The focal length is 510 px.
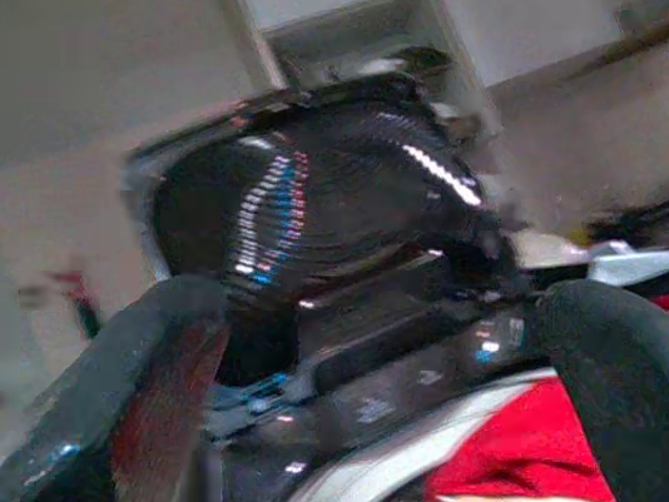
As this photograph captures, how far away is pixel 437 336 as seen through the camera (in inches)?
28.00

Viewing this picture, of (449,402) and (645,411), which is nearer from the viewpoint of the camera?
(645,411)

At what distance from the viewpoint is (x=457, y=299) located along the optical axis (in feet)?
2.390

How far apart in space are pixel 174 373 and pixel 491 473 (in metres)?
0.293

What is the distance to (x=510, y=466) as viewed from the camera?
0.992 feet

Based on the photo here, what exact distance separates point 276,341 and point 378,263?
0.565 ft

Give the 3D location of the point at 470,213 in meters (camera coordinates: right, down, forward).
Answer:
(0.197, -0.054, 0.734)

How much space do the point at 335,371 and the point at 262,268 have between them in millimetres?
166

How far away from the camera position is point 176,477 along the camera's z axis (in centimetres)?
8.0

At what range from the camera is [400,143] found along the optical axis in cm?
75.6

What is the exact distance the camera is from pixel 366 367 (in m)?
0.686

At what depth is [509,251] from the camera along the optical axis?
2.504ft

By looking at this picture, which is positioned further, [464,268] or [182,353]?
[464,268]

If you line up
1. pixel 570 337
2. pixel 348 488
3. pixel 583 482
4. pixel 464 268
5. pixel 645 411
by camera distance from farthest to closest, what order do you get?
pixel 464 268
pixel 348 488
pixel 583 482
pixel 570 337
pixel 645 411

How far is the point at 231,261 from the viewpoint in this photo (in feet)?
2.205

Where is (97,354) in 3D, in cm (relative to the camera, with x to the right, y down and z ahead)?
(-3.2, 1.4, 6.8)

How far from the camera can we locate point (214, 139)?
2.489 ft

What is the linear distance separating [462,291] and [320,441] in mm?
288

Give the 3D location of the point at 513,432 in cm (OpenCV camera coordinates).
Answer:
(11.2, 11.5, 31.7)

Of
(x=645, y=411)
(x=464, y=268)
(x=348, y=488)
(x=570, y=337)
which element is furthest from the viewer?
(x=464, y=268)

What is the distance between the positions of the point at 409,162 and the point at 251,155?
9.05 inches

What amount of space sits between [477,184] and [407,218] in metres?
0.132

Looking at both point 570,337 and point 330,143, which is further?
point 330,143
